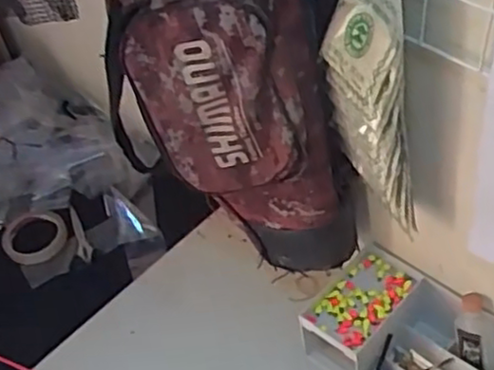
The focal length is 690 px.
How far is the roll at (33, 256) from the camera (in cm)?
105.7
